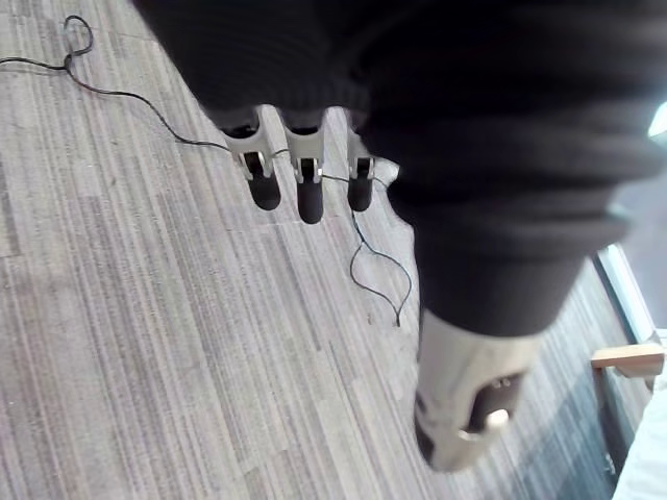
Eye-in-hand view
[request] What is the distance between the camera and the spot at x=22, y=78?
[a] 65.8 inches [b] 38.7 inches [c] 22.8 inches [d] 13.4 inches
[reply] [c]
[request] What is the distance between the camera and the spot at x=194, y=228?
[a] 12.4 inches [b] 26.9 inches
[reply] [b]
[request] What is the distance between the camera and the spot at x=97, y=295?
[a] 10.6 inches [b] 7.5 inches [c] 15.0 inches [d] 21.2 inches
[reply] [d]
[request] What is the distance between the camera and the spot at x=104, y=311?
[a] 39.2 inches [b] 72.4 inches [c] 11.5 inches [d] 21.2 inches
[reply] [d]
[request] What is the distance between the camera and the spot at x=7, y=317?
[a] 18.7 inches [b] 8.8 inches [c] 12.9 inches [d] 27.2 inches
[reply] [a]
[request] What is the distance between the camera and the spot at x=194, y=114?
[a] 7.9 inches [b] 32.6 inches [c] 16.0 inches
[reply] [b]
